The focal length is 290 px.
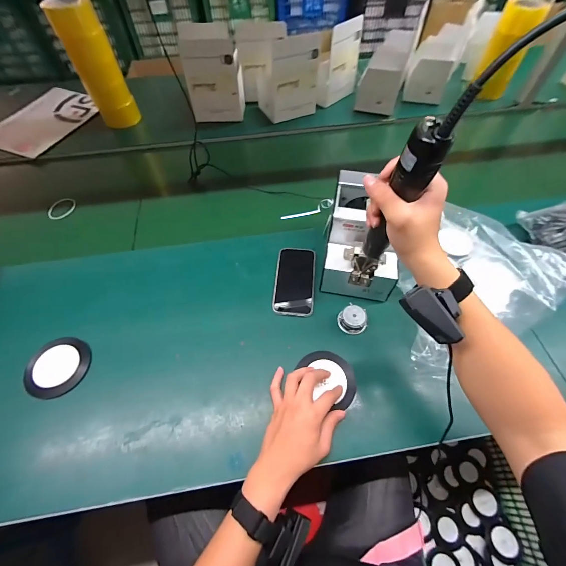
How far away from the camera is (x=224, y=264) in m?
0.609

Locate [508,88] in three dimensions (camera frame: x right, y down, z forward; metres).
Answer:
(0.716, -0.616, 0.924)

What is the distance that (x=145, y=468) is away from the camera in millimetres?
410

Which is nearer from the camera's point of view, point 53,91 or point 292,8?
point 53,91

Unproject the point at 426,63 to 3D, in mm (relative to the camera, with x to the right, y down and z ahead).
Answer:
(418, -640, 851)

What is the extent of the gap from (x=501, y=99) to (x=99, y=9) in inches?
82.58

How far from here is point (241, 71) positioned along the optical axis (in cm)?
87.6

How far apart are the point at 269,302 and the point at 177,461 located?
282 millimetres

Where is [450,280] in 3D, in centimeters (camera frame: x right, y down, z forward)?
(19.1, -0.3, 33.4)

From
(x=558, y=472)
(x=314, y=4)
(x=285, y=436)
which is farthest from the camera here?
(x=314, y=4)

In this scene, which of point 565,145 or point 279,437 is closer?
point 279,437

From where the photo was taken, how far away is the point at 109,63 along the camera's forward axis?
79.0 cm

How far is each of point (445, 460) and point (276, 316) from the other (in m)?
0.928

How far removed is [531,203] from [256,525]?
1142 millimetres

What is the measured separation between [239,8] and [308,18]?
45.3 cm

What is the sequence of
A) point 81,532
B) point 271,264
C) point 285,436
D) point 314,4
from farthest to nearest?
1. point 314,4
2. point 81,532
3. point 271,264
4. point 285,436

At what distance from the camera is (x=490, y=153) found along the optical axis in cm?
103.2

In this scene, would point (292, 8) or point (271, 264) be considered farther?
point (292, 8)

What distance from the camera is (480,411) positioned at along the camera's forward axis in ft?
1.136

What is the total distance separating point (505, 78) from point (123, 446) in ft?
4.506

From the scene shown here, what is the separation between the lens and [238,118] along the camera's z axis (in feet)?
2.897

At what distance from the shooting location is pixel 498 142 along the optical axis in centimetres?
99.7

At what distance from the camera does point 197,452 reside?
0.422 metres
